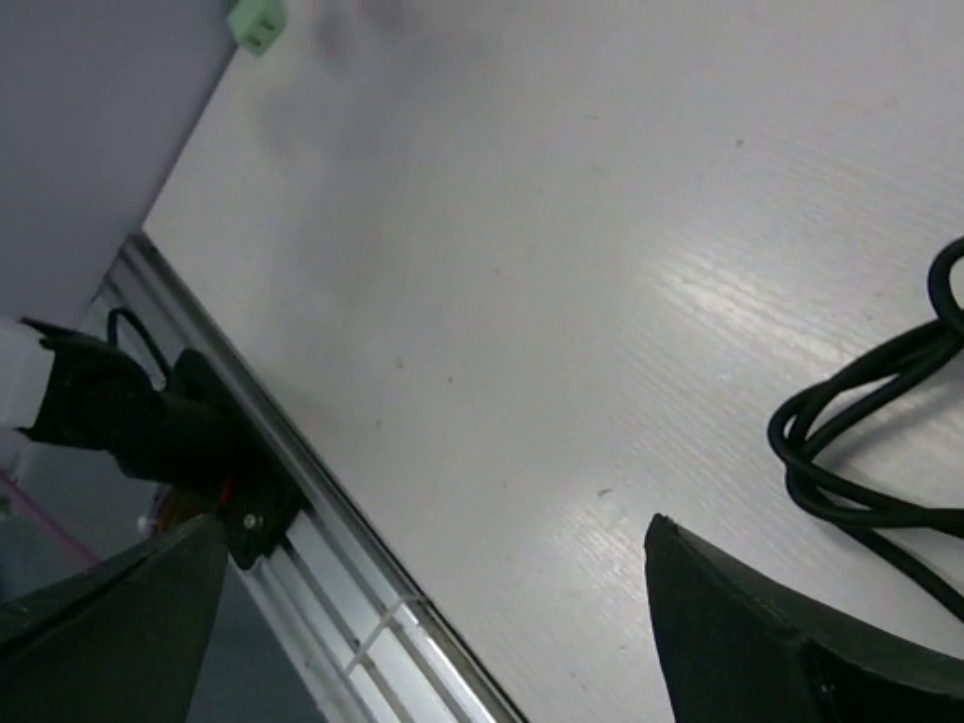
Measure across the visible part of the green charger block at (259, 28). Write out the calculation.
Physical size ≈ 4.5 cm
Opposite edges: (230, 28), (284, 28)
Apparent size = 284 − 230 = 54 px
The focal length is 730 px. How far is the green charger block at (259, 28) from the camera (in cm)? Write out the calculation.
Depth = focal length × physical size ÷ apparent size = 730 × 4.5 ÷ 54 = 60.8 cm
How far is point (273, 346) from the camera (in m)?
0.544
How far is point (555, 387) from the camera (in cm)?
38.7
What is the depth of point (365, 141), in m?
0.527
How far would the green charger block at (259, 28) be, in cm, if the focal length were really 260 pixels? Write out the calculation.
Depth = focal length × physical size ÷ apparent size = 260 × 4.5 ÷ 54 = 21.7 cm
